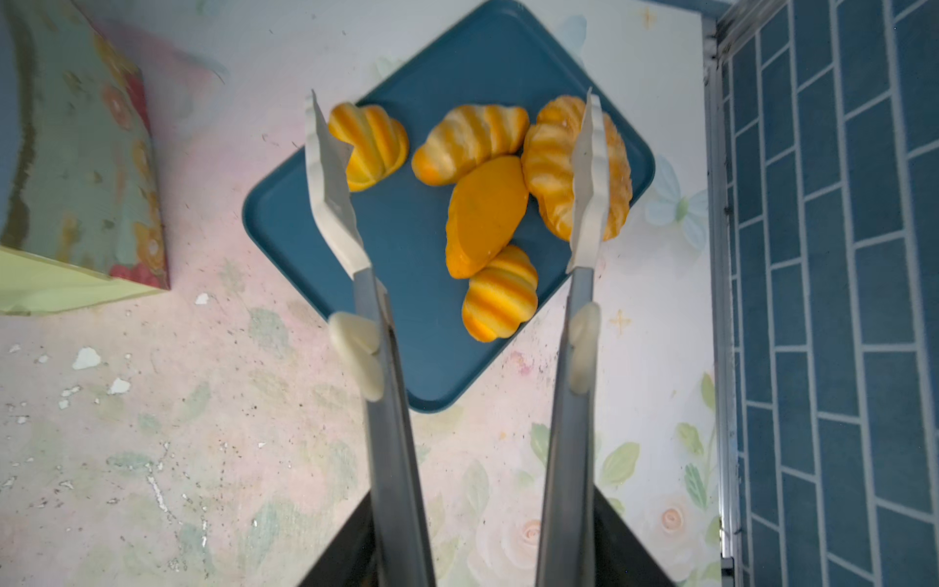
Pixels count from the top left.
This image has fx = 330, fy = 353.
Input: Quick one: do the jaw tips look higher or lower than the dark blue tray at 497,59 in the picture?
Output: Lower.
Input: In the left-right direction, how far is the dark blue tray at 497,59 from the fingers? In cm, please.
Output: 2.8cm to the right.
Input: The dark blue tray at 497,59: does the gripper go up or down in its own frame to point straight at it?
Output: Up.
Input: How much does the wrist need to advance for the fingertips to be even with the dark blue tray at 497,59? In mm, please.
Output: 394mm.
